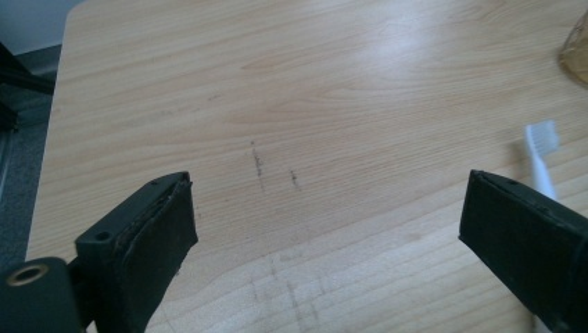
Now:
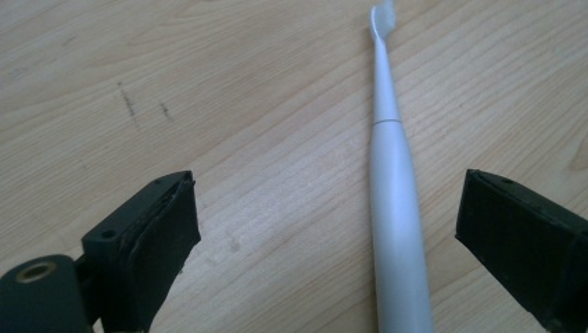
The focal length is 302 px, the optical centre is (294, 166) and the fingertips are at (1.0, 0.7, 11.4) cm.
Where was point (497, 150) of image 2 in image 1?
out of view
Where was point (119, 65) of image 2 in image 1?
[256, 127]
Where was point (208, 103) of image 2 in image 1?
[340, 181]
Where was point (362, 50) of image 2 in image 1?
[508, 163]
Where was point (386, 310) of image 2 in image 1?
out of view
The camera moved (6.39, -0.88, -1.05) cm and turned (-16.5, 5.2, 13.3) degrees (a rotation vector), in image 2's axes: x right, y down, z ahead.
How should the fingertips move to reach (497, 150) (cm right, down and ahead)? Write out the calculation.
Match in image 1: out of view, so can't triangulate
Estimated depth: about 17.7 cm
Right of the camera = (x - centre x) * depth / focal length = (497 - 294) * 17.7 / 302 = 11.9 cm
Down from the camera = (y - centre y) * depth / focal length = (150 - 166) * 17.7 / 302 = -0.9 cm
From the fingertips = (right, down, depth) - fingertips = (11.9, -0.9, 17.7) - (1.0, 0.7, 11.4) = (10.9, -1.6, 6.3) cm
Between the fingers? no
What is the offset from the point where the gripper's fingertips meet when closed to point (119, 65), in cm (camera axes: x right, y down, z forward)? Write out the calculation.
Match in image 1: (256, 127)
Lens distortion: small
Corrected for the turn = (256, 127) rotated by (16.5, -5.2, -13.3) degrees = (204, 46)
Shift in x = 204 - 119 = 85 px
Pixels from centre = 204 - 294 = -90 px
Depth = (focal length * move right - pixels from centre * move ahead) / shift = (302 * 6.39 - (-90) * (-1.05)) / 85 = (1929.78 - 94.5) / 85 = 1835.28 / 85 = 21.6 cm
Right of the camera = (x - centre x) * depth / focal length = (119 - 294) * 21.6 / 302 = -12.5 cm
Down from the camera = (y - centre y) * depth / focal length = (65 - 166) * 21.6 / 302 = -7.2 cm
From the fingertips = (right, down, depth) - fingertips = (-12.5, -7.2, 21.6) - (1.0, 0.7, 11.4) = (-13.5, -7.9, 10.2) cm
Between the fingers? no
